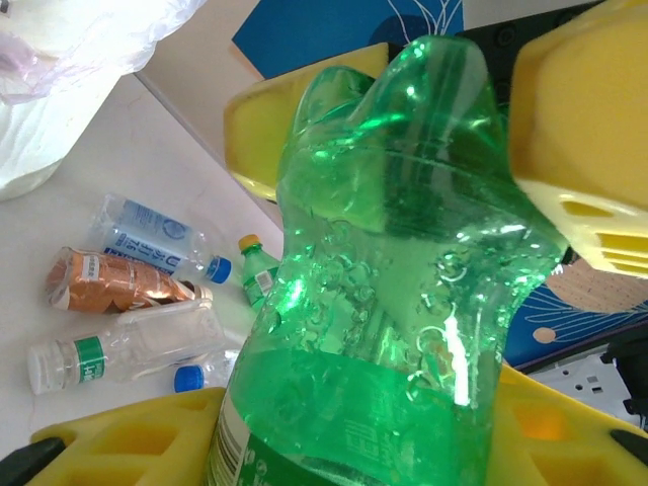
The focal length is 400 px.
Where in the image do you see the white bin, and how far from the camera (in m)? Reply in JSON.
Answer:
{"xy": [41, 112], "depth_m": 0.303}

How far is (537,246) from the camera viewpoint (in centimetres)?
6.3

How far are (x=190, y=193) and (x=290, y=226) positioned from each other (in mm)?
540

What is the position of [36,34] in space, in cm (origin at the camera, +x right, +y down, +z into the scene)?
(-17.2, -12.4, 23.6)

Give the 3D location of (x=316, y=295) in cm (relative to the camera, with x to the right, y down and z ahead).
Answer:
(-0.1, 0.8, 6.3)

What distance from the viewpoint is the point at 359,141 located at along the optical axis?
62 millimetres

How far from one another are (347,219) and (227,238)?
21.12 inches

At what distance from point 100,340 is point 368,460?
1.188 ft

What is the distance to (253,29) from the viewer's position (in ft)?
2.026

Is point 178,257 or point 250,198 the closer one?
point 178,257

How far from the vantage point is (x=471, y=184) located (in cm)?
5.7

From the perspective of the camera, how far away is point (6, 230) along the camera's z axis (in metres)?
0.377

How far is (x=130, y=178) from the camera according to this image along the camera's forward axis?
0.511 metres

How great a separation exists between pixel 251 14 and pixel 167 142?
0.771 ft

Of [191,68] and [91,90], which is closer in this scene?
[91,90]

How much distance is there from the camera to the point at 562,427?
6.4 cm

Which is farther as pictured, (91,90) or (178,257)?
(178,257)

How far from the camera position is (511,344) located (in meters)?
0.659

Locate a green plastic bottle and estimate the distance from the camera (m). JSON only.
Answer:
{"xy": [395, 305], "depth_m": 0.059}
